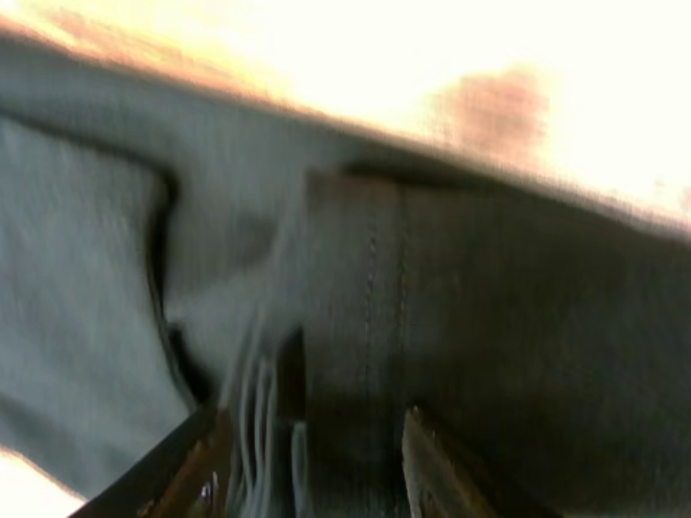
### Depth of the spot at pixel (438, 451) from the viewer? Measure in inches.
2.9 in

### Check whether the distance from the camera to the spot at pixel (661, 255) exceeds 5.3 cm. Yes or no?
Yes

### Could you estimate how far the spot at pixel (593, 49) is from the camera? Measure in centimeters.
11.4 cm

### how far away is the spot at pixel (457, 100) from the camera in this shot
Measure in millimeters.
124 mm

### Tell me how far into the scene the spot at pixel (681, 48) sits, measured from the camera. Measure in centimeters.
10.9 cm

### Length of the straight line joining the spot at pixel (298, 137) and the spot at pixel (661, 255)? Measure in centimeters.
9.2 cm

